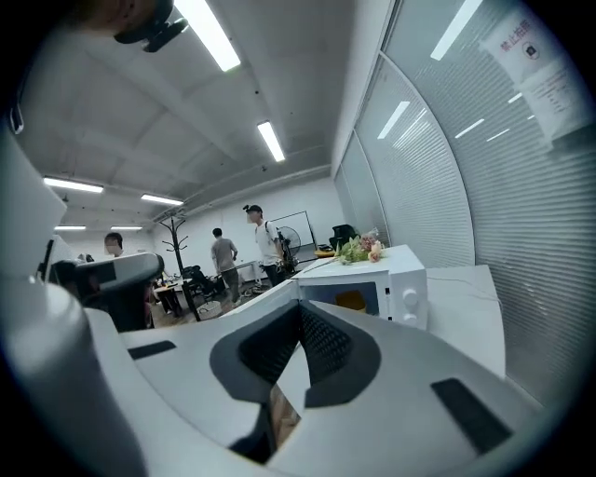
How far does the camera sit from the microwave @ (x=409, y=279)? 0.34 m
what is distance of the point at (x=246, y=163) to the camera 4.62 m
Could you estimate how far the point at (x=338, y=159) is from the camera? 3.05 m
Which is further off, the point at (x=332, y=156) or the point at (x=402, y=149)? The point at (x=332, y=156)
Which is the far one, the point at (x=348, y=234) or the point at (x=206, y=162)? The point at (x=206, y=162)
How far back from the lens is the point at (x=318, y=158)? 4.28 m
